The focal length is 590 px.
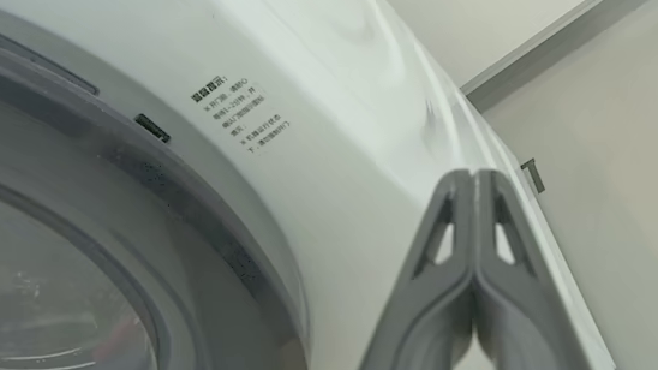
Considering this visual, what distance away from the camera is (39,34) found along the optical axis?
1.018 ft

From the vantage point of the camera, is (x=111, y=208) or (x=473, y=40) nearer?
(x=111, y=208)

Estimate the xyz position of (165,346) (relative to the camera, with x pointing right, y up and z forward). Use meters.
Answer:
(-0.096, -0.097, 0.382)

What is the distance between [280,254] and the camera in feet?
1.150

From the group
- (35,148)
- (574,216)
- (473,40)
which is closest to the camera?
(35,148)

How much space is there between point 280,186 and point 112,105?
94 mm

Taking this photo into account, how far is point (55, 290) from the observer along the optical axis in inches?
19.00

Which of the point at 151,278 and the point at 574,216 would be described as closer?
the point at 151,278

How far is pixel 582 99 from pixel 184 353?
71.7 cm

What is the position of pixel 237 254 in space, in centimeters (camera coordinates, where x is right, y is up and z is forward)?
(-4.6, -3.5, 32.4)

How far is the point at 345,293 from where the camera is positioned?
39.6 cm

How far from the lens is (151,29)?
306 millimetres

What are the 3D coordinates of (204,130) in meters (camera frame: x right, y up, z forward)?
(-0.064, 0.029, 0.333)

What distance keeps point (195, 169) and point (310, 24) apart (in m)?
0.134

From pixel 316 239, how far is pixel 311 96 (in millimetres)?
92

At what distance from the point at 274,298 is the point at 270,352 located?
42 mm

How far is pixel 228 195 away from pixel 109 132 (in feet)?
0.206

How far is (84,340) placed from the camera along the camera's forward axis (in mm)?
510

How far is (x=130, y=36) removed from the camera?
308 mm

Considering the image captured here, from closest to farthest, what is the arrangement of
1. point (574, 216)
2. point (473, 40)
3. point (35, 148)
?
1. point (35, 148)
2. point (574, 216)
3. point (473, 40)

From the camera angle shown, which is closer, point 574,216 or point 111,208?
point 111,208

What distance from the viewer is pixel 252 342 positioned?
0.357 m

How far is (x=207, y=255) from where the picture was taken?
12.94 inches
